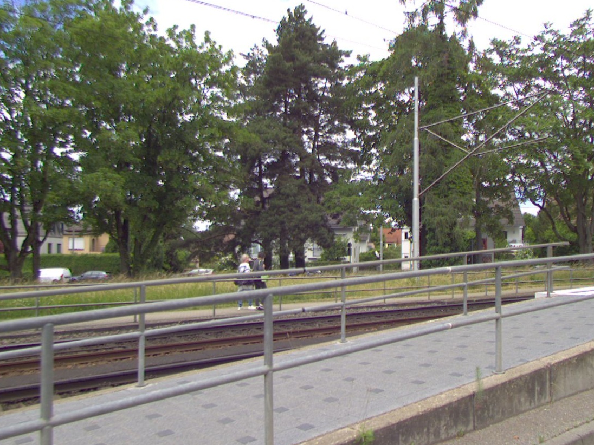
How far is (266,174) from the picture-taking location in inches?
1368

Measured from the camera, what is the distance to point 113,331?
38.2 ft

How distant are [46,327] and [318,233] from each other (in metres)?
21.7

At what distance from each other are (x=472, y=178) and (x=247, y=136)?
39.5ft

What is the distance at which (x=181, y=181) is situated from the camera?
28771mm

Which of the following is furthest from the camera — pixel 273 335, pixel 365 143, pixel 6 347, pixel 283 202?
pixel 365 143

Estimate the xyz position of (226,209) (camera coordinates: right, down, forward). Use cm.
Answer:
(-429, -73, 3341)

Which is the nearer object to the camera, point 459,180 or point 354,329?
point 354,329

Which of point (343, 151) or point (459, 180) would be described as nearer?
point (459, 180)

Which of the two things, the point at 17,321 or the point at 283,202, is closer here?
the point at 17,321

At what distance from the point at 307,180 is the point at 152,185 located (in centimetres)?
1481

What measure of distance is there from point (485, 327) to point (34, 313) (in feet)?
39.4

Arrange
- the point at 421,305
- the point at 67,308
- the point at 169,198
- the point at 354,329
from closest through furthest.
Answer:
the point at 354,329 → the point at 67,308 → the point at 421,305 → the point at 169,198

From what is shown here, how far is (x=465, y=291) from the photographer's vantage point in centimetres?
2237

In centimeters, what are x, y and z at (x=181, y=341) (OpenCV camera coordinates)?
(-211, 211, 986)

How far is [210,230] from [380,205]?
1248cm

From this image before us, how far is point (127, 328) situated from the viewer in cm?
1195

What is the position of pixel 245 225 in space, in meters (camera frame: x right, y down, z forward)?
(-3.25, 0.21, 34.61)

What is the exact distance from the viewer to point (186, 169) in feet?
89.7

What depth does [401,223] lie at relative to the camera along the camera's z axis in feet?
122

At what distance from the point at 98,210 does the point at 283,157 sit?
11791mm

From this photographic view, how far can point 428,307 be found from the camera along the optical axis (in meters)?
16.1

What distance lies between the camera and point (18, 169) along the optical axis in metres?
19.9
